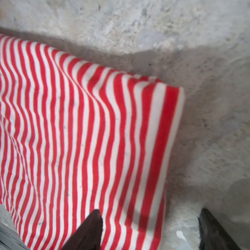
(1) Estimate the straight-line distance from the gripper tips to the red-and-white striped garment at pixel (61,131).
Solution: 86 mm
